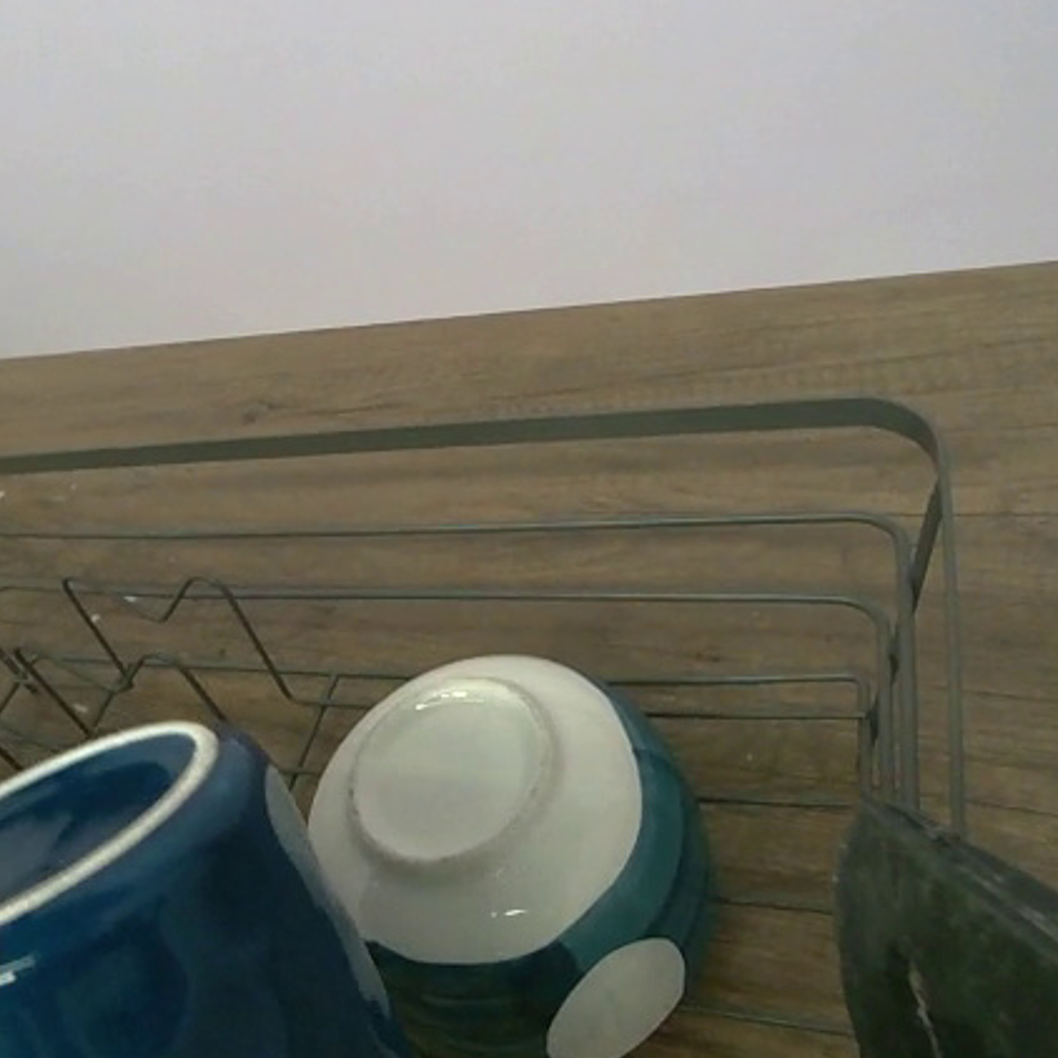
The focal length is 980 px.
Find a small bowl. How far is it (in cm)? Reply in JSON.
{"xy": [507, 833], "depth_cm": 23.4}
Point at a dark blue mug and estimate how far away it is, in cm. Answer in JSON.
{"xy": [174, 966], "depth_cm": 13.8}
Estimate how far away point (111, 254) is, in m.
0.68
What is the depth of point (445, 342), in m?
0.58
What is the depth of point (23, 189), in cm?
66.1
